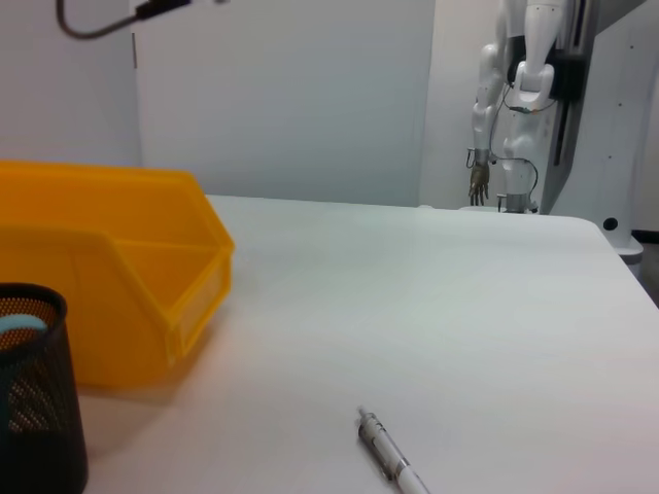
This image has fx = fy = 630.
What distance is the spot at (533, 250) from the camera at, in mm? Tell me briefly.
The spot at (533, 250) has a depth from the camera of 683 millimetres.
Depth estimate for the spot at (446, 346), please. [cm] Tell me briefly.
The camera is separated from the spot at (446, 346) by 49.1 centimetres.
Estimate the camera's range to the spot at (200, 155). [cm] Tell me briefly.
Looking through the camera, the spot at (200, 155) is about 87.6 centimetres away.
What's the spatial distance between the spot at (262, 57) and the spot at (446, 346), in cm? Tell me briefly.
The estimated distance from the spot at (446, 346) to the spot at (262, 57) is 49.7 centimetres.
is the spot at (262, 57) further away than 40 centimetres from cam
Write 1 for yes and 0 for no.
1
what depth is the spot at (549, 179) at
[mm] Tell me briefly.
From where the picture was taken, the spot at (549, 179) is about 1926 millimetres away.
